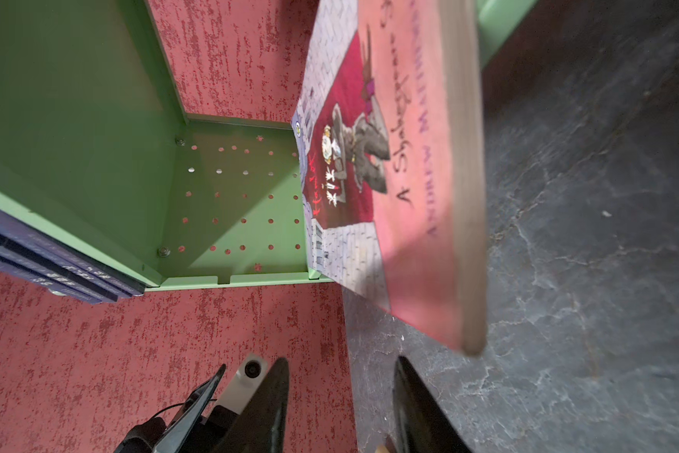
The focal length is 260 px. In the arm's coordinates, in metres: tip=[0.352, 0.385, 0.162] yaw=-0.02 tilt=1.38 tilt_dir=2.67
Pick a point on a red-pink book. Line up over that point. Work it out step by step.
Red-pink book: at (412, 180)
Where the gripper would land: (627, 332)
Error right in the image ≈ 0.028 m, ignoring height (the point only appears left of the landing spot because of the viewpoint)
Error up in the image ≈ 0.062 m
Image right, in the arm's axes = (cos(yaw), sin(yaw)) = (cos(-0.02), sin(-0.02)) = (1.000, -0.020)
Image up, in the arm's axes = (-sin(yaw), cos(yaw)) = (0.020, 1.000)
Move = error right × image right + error up × image up = 0.028 × (1.000, -0.020) + 0.062 × (0.020, 1.000) = (0.029, 0.061) m
New position = tip + move = (0.352, 0.385) + (0.029, 0.061) = (0.381, 0.446) m
Length of the move = √(0.029² + 0.061²) = 0.068 m
Already lined up (within 0.02 m)? 0.068 ≥ 0.02, so no
